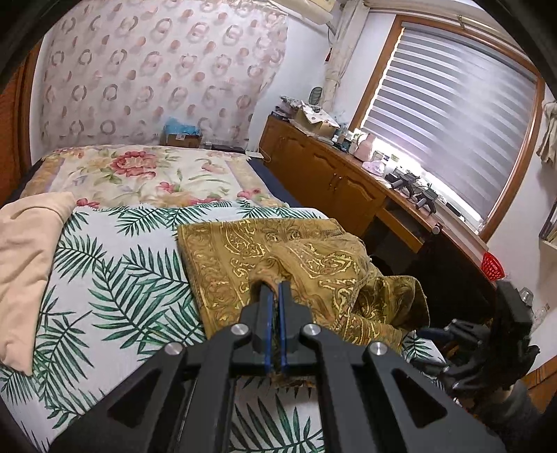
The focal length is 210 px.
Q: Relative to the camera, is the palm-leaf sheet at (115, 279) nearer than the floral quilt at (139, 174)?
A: Yep.
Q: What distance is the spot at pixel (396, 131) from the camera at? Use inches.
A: 56.2 in.
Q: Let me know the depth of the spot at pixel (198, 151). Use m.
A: 1.264 m.
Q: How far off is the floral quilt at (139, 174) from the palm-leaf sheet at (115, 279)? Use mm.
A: 867 mm.
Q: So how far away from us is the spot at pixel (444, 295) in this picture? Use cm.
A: 59.5 cm.
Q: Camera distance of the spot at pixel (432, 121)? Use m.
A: 1.143 m.
